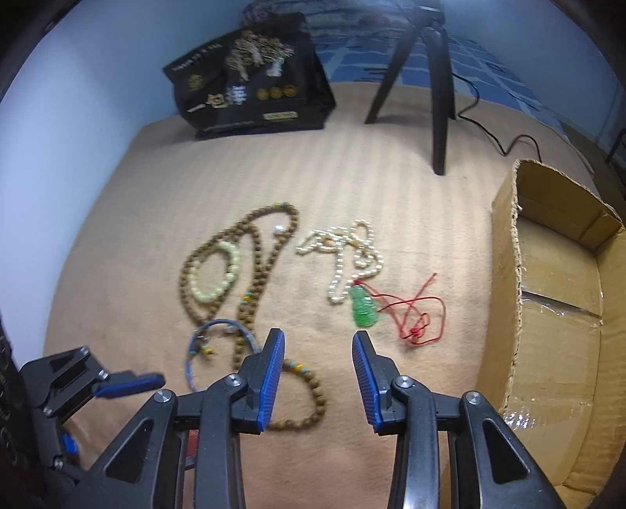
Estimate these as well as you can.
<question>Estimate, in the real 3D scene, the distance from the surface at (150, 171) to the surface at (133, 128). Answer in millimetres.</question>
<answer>275</answer>
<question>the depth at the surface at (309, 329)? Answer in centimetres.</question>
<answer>16.8</answer>
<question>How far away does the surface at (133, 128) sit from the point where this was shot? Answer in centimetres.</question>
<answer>40.4</answer>
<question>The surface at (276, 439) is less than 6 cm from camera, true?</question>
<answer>no</answer>
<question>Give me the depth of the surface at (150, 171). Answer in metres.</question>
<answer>0.327</answer>
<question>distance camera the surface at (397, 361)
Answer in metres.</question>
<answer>0.146</answer>
